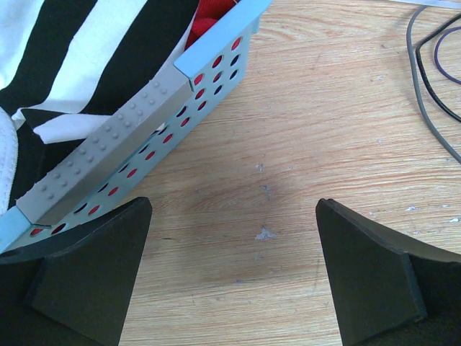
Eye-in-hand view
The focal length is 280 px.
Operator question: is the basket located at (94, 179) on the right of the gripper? No
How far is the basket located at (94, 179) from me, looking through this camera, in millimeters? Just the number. 111
